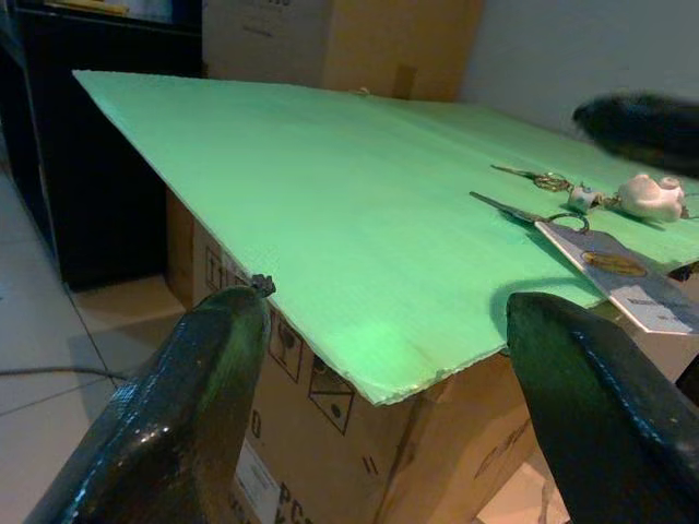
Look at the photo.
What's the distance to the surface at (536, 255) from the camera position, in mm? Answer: Its depth is about 231 millimeters.
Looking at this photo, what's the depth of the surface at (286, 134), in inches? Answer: It's roughly 14.4 inches from the lens.
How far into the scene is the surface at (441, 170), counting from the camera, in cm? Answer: It's about 34.9 centimeters away.
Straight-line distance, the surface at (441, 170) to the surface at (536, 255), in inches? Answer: My estimate is 5.5 inches.
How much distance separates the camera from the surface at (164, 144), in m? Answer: Looks like 0.292 meters.
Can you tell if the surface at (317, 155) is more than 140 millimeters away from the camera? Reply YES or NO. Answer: YES
